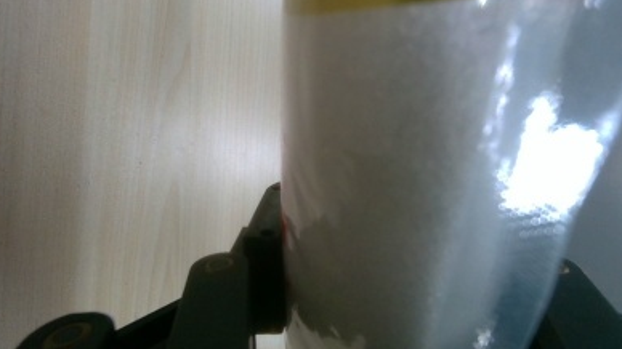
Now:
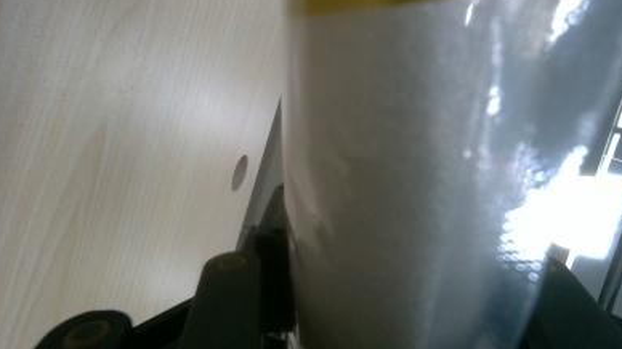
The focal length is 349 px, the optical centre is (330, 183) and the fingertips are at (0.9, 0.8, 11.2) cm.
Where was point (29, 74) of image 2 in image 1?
[113, 150]
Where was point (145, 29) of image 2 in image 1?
[192, 90]
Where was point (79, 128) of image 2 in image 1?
[157, 189]
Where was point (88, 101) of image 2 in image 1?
[160, 163]
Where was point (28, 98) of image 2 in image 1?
[115, 171]
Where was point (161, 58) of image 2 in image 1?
[209, 112]
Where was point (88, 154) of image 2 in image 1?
[169, 210]
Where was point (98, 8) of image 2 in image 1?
[153, 82]
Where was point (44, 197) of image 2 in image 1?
[142, 255]
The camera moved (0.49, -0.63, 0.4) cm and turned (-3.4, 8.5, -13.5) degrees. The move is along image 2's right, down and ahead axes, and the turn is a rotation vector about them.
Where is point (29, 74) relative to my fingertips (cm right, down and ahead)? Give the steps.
Same point in image 1: (113, 150)
Lens distortion: small
With the camera's turn undone = (113, 150) rotated by (3.4, -8.5, 13.5) degrees = (49, 61)
Parallax in x = 49 - 29 = 20 px
Pixels from centre = 49 - 330 = -281 px
Depth = (focal length · move right - pixels from centre · move ahead) / parallax = (349 · 0.49 - (-281) · 0.4) / 20 = (171.01 - (-112.4)) / 20 = 283.41 / 20 = 14.2 cm
Right of the camera ≈ -12.4 cm
Down from the camera ≈ -4.5 cm
Offset = (right, down, depth) - fingertips = (-12.4, -4.5, 14.2) - (0.9, 0.8, 11.2) = (-13.3, -5.3, 3.0) cm
Would closing now pinch that exact spot? no
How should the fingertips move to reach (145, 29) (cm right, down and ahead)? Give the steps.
Same point in image 1: (192, 90)
Lens distortion: small, but the shift is too small to rely on once the turn is undone
Depth ≈ 19.9 cm
Right of the camera ≈ -10.7 cm
Down from the camera ≈ -8.9 cm
Offset = (right, down, depth) - fingertips = (-10.7, -8.9, 19.9) - (0.9, 0.8, 11.2) = (-11.6, -9.7, 8.7) cm
Would closing now pinch that exact spot? no
